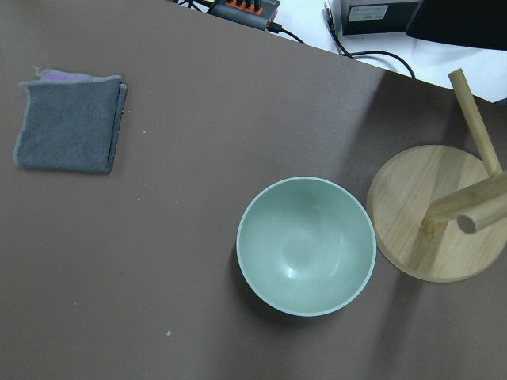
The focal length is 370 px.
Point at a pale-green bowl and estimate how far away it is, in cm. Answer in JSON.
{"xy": [306, 246], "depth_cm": 40.3}
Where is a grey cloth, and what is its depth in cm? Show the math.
Pixel: (70, 122)
Endpoints: (23, 118), (120, 126)
Span in the image = √((120 − 23)² + (126 − 118)²) = 97 px
True span ≈ 12.7 cm
Depth = focal length × true span / span in the image = 370 × 12.7 / 97 = 48.4 cm
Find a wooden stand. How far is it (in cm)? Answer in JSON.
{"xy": [412, 198], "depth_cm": 39.9}
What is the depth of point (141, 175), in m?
0.444
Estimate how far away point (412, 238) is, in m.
0.391
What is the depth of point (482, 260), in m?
0.381
